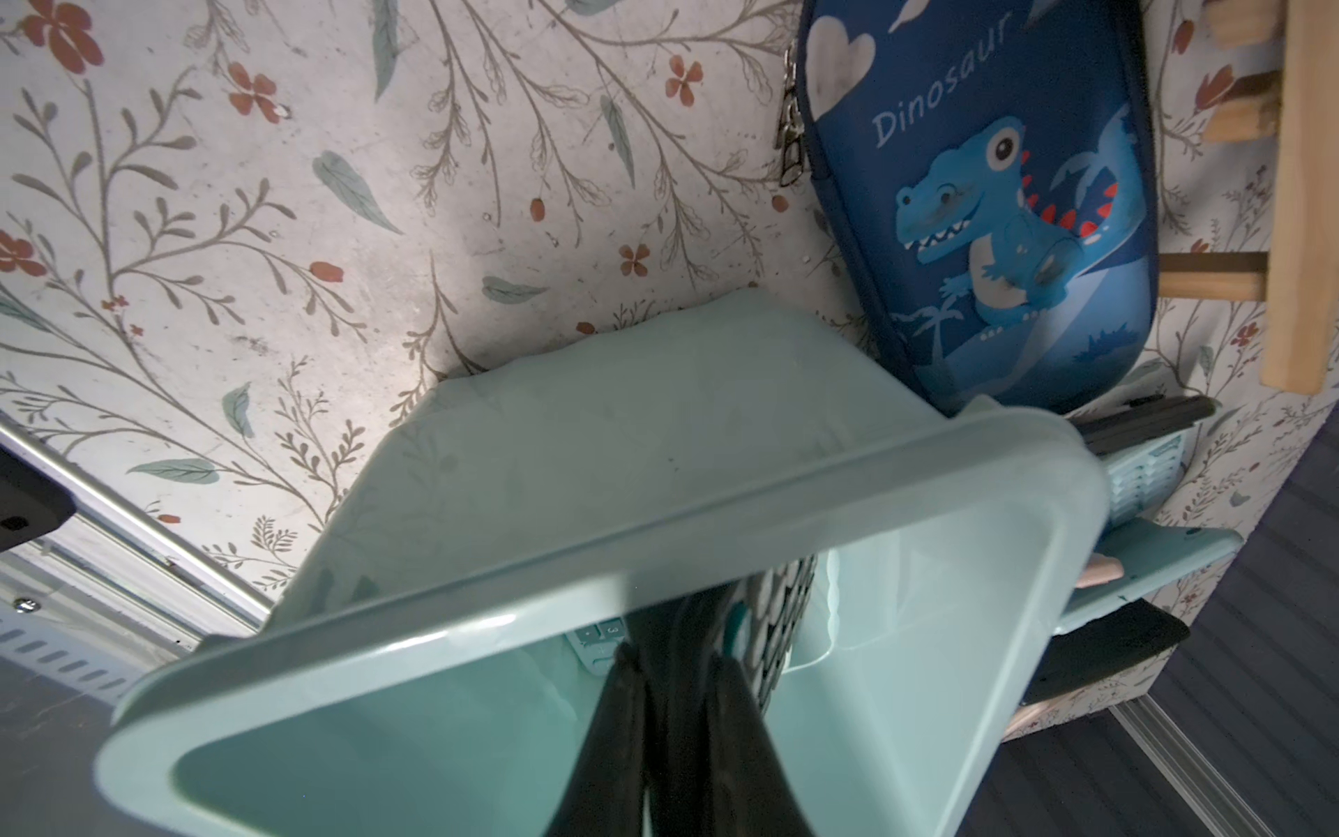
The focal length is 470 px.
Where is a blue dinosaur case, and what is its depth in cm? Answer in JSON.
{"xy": [973, 109], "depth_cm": 15.6}
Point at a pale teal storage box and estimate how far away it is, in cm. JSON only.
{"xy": [290, 713], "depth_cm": 8.7}
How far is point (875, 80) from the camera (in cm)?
14.7
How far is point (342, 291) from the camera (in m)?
0.187
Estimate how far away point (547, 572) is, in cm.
8.5
